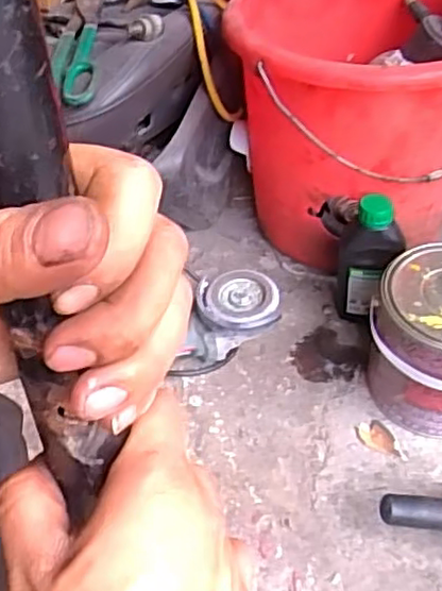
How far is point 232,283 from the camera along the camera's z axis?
85.9cm

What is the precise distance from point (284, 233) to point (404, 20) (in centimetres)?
34.1

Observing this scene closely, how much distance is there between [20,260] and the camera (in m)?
0.158

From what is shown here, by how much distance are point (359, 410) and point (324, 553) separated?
176 mm

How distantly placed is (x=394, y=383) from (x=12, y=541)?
0.652 meters

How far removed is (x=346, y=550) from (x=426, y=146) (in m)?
0.456

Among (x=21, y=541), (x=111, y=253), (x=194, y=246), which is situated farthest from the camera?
(x=194, y=246)

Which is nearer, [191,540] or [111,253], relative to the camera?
[111,253]

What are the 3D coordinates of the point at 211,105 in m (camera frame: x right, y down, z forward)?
(-0.013, -0.276, 0.979)

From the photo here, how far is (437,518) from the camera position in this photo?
2.259 feet

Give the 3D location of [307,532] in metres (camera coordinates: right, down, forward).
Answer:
(0.089, 0.243, 0.738)

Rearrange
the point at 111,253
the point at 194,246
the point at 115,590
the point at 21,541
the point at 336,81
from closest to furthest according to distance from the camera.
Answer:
the point at 111,253, the point at 115,590, the point at 21,541, the point at 336,81, the point at 194,246

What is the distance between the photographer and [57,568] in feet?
0.722

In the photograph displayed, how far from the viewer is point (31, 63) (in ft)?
0.507

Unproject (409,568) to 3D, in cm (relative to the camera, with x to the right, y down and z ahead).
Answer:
(18.5, 26.6, 70.6)

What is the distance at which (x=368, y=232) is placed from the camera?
813 mm

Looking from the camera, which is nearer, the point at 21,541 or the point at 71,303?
the point at 71,303

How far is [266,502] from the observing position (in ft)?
2.500

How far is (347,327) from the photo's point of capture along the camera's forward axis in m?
0.925

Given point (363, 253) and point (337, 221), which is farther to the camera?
point (337, 221)

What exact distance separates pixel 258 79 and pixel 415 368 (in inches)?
14.72

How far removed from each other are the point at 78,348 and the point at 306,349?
0.732 m

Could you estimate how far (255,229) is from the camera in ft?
3.530
